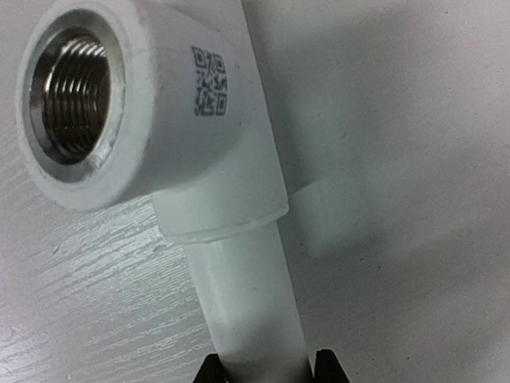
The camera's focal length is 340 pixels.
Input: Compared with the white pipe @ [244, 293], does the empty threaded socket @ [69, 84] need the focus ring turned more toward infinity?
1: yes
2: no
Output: 2
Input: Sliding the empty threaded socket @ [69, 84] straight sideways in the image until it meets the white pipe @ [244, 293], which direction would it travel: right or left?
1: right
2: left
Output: 1
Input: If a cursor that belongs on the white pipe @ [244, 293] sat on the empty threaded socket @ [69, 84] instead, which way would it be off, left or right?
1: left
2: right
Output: 1
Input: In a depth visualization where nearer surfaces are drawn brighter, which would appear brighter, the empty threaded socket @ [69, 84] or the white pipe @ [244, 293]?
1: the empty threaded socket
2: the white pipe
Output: 1
